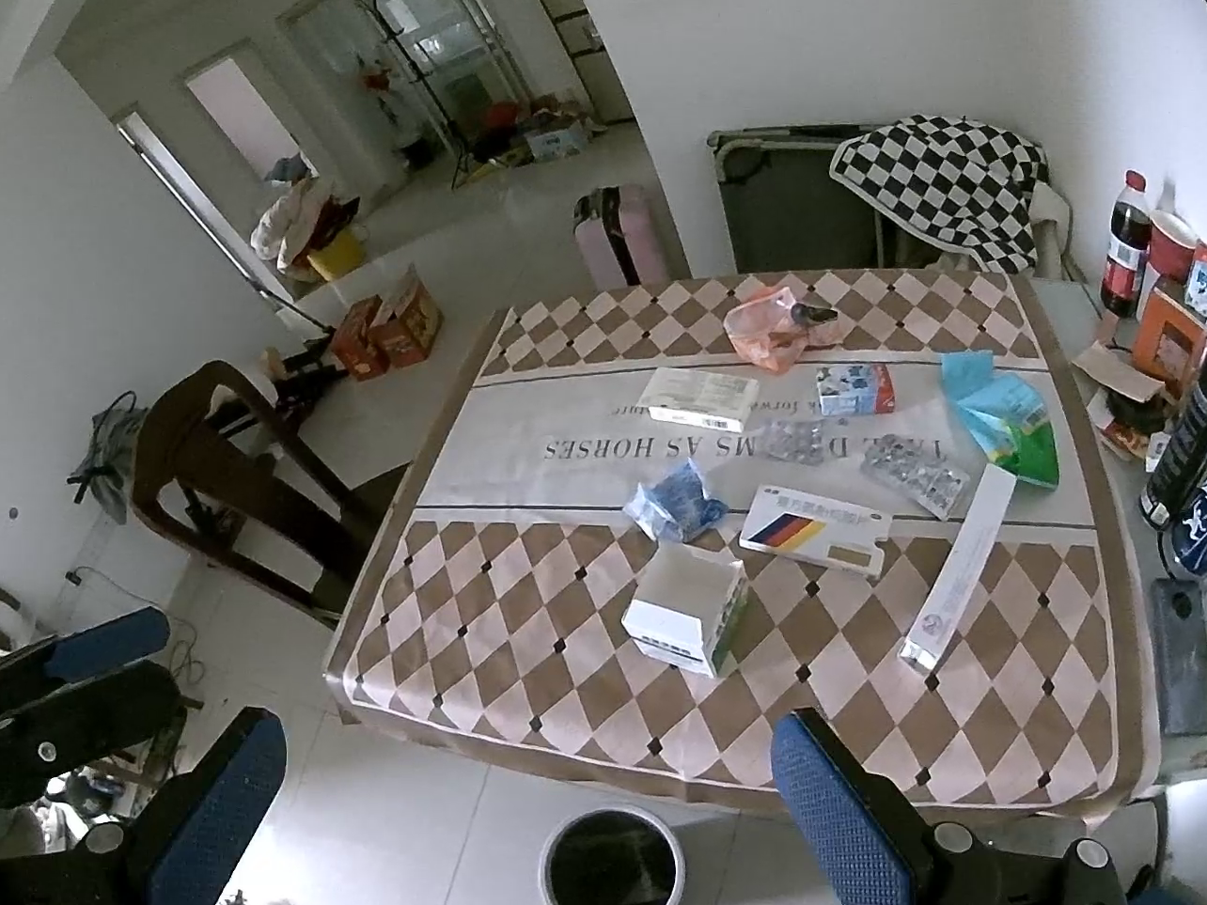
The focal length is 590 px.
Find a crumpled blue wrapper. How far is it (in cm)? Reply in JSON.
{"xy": [675, 501], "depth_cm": 60.1}
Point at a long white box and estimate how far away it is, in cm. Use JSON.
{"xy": [962, 557], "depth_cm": 42.7}
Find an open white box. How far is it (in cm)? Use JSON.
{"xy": [686, 611], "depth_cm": 47.7}
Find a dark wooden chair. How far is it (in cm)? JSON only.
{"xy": [252, 491], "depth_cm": 121.5}
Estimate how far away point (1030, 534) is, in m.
0.437
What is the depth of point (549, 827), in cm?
123.3
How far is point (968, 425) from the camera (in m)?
0.516
